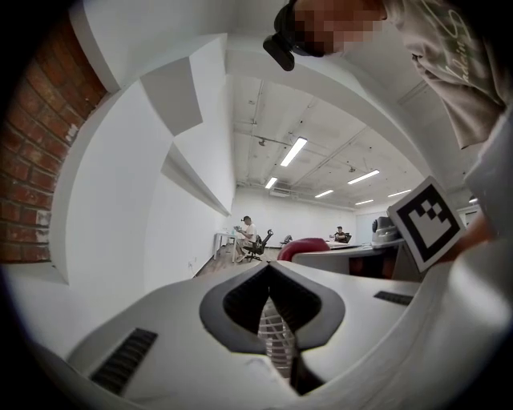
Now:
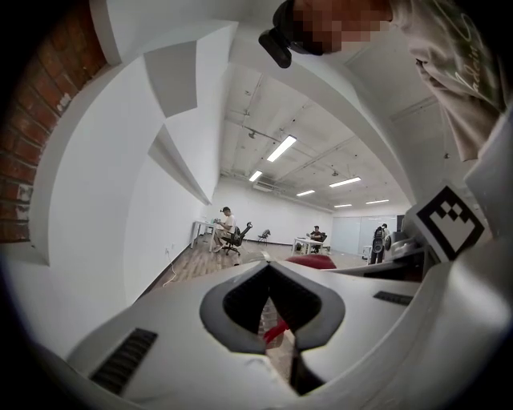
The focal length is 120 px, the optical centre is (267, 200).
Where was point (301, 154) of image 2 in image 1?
[314, 154]
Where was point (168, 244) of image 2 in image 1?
[191, 257]
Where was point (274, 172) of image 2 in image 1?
[289, 177]
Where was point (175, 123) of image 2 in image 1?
[183, 141]
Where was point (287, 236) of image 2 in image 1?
hidden
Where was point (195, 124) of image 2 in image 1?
[205, 139]
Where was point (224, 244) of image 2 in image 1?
[246, 253]
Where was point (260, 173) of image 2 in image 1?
[275, 179]
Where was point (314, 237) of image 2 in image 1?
[338, 238]
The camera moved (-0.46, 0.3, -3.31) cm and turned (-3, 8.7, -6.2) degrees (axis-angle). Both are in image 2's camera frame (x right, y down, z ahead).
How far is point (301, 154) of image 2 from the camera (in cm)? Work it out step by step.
In image 1: (314, 154)
Lens distortion: small
With the camera's turn undone = (314, 154) rotated by (3, -8.7, 6.2) degrees = (300, 153)
Parallax in x = 300 - 301 = -1 px, too small to triangulate
Depth: about 345.0 cm
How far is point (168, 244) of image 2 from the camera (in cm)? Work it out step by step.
In image 1: (191, 257)
Lens distortion: too large to triangulate
Depth: about 138.5 cm
